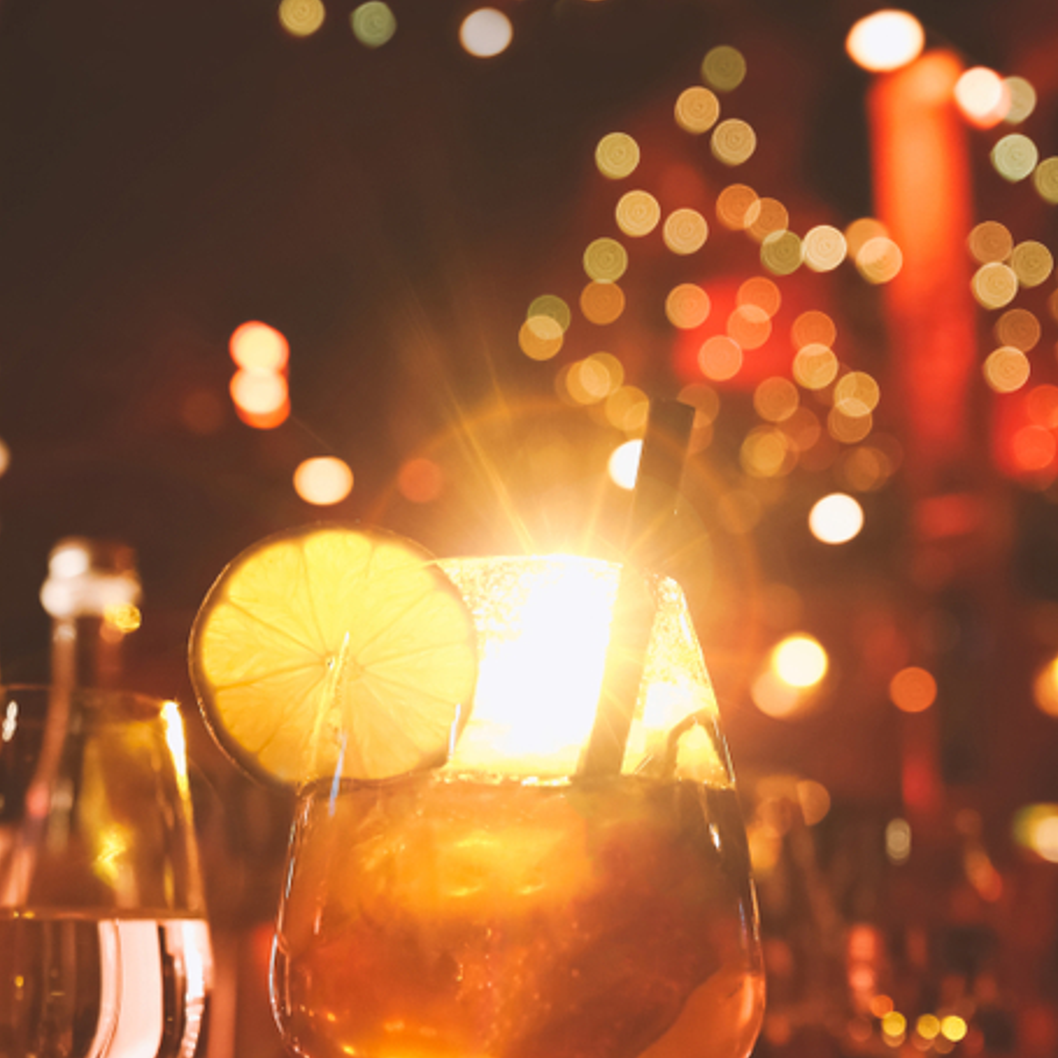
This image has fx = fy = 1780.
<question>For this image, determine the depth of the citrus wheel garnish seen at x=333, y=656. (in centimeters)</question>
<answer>36.2 cm</answer>
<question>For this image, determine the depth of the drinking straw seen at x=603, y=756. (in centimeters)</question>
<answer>32.8 cm</answer>
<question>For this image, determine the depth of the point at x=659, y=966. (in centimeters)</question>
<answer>32.8 cm</answer>
